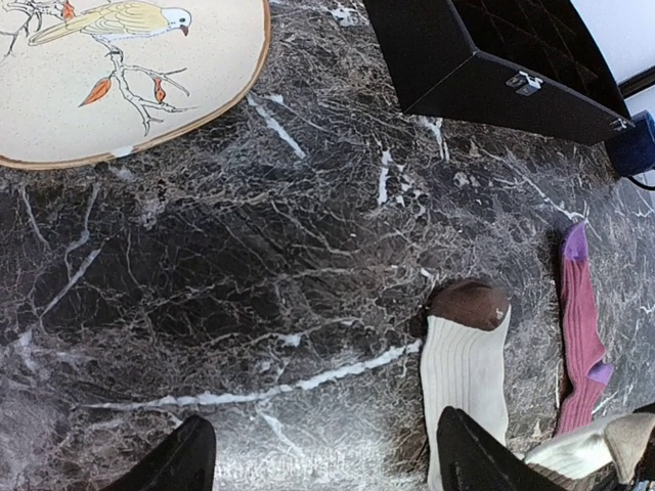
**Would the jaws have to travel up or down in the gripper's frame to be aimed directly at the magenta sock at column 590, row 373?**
down

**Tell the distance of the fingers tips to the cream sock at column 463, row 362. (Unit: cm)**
15.3

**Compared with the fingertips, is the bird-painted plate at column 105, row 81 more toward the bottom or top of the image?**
Top.

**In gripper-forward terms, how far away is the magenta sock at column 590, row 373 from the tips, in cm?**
13.0

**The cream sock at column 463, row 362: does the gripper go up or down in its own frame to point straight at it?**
down

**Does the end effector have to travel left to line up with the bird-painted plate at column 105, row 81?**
Yes.

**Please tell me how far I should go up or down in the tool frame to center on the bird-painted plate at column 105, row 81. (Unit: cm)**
10.4 up

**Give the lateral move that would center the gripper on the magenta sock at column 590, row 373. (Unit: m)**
0.272 to the right

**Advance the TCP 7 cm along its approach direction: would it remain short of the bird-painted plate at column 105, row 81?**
Yes.

